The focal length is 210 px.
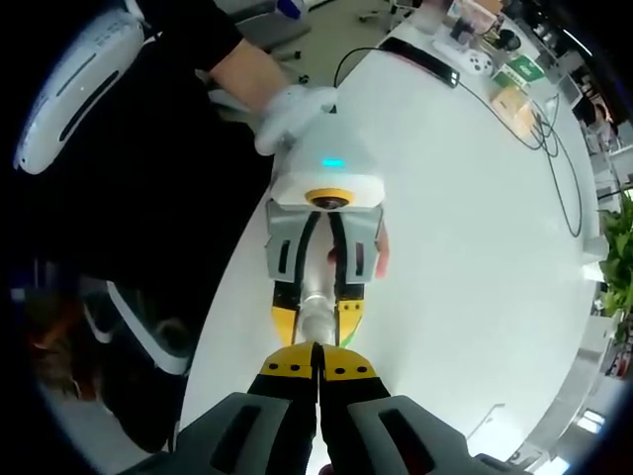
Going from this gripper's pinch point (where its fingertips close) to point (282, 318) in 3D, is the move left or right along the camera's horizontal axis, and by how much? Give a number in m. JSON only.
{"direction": "left", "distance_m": 0.046}

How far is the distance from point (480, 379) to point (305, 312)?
34.3 cm

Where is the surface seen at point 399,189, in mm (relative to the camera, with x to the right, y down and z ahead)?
(90, -67, 239)

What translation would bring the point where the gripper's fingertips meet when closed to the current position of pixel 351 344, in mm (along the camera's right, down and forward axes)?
(20, 63, 100)

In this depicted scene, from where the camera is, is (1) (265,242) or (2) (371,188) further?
(1) (265,242)

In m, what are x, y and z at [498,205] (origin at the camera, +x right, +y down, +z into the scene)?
(0.279, -0.063, 0.247)

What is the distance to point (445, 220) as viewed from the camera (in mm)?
240

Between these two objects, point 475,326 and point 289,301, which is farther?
point 475,326

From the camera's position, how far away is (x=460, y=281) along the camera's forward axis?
0.778 ft

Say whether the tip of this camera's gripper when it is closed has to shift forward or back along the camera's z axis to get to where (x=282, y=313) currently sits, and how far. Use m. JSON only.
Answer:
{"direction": "forward", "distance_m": 0.033}

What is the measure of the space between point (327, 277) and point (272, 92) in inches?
8.89

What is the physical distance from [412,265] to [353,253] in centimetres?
11.0

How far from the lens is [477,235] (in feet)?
0.794

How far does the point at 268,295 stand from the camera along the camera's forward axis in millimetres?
222

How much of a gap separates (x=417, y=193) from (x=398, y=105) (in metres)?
0.141

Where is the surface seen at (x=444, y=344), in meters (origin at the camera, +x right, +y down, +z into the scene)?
(0.165, 0.139, 0.232)

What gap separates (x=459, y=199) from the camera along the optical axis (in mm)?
243

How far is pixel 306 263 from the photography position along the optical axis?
0.229m

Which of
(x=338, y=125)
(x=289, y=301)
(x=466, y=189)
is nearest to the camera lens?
(x=338, y=125)

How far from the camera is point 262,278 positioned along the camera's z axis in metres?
0.223

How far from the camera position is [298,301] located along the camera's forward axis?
0.164 metres

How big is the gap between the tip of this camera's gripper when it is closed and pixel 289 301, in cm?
5.3

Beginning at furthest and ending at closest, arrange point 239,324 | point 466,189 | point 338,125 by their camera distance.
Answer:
point 466,189, point 239,324, point 338,125

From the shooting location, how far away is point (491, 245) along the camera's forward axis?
0.243 m

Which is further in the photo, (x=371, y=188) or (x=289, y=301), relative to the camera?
(x=289, y=301)

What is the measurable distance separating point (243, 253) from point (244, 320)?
7.7 cm

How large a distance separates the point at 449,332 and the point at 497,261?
0.135 metres
